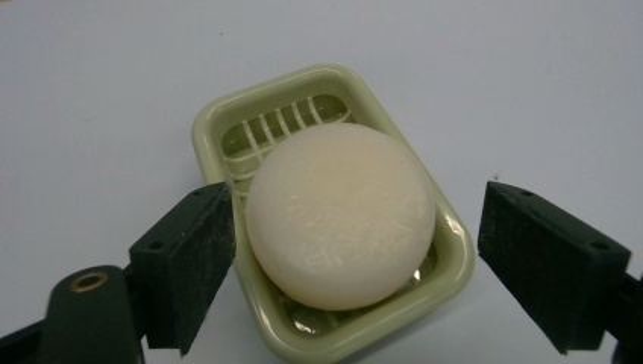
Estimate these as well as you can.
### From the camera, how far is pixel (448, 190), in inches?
About 7 in from the camera.

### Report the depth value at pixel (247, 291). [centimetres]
Looks like 12 cm.

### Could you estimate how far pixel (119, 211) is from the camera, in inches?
Maybe 7 in.

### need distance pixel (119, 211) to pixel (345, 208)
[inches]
Around 5 in.

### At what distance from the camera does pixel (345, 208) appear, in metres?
It's 0.11 m away.

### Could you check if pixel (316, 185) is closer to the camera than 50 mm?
nope

